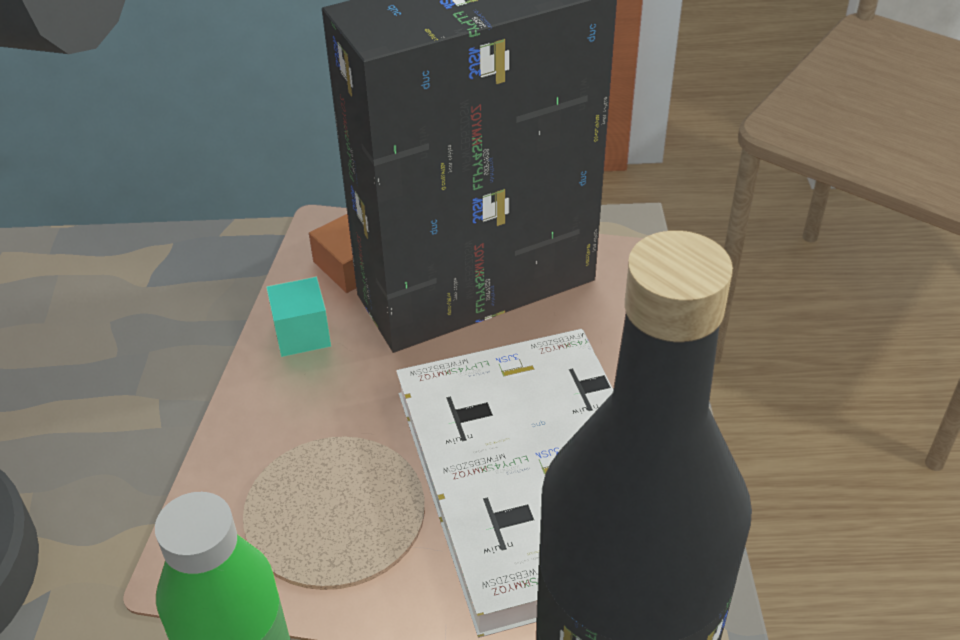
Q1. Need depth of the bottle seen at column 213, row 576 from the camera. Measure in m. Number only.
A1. 0.45

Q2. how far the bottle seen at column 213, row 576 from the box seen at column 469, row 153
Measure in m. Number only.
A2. 0.29

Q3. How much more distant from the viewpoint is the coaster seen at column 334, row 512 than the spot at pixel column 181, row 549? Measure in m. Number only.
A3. 0.19

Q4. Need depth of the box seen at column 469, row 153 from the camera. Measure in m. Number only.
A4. 0.64

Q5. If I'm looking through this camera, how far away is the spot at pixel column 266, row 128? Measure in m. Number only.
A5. 1.16

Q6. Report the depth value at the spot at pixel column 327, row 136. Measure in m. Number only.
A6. 1.17

